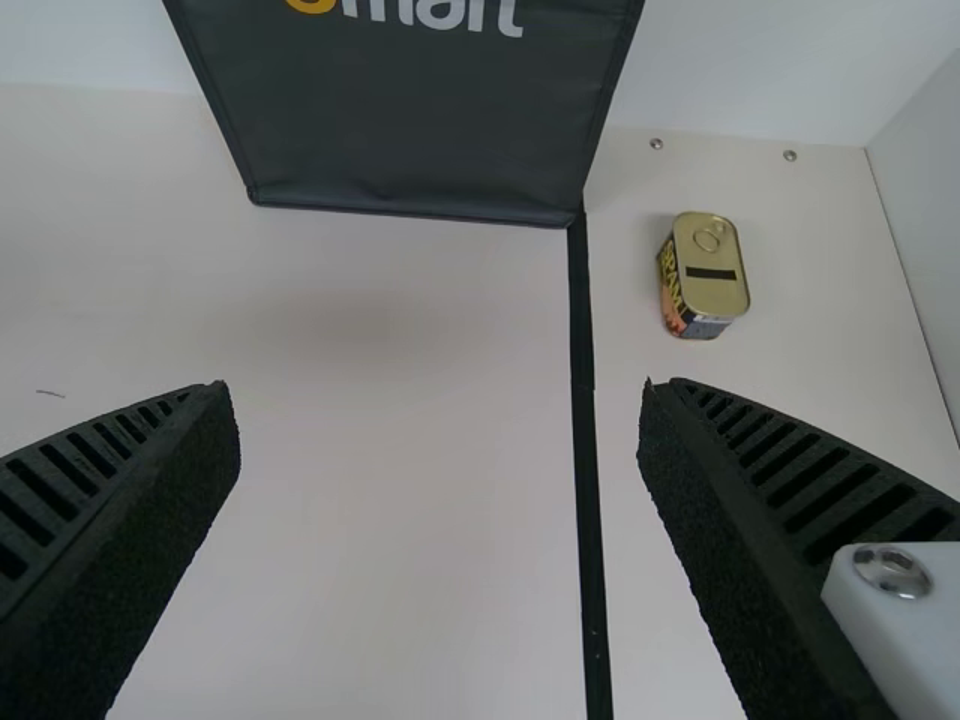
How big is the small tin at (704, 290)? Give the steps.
Physical size ≈ 10.7 cm
Opposite edges: (699, 213), (708, 338)
Apparent size = √((708 - 699)² + (338 - 213)²) = 125 px
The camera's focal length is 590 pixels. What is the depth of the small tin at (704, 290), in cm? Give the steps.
Distance from the camera = focal length × physical size / apparent size = 590 × 10.7 / 125 = 50.5 cm
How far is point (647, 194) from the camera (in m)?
0.562
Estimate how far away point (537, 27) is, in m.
0.369
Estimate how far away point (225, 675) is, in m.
0.369
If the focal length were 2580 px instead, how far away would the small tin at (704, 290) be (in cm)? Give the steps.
Distance from the camera = focal length × physical size / apparent size = 2580 × 10.7 / 125 = 220.8 cm
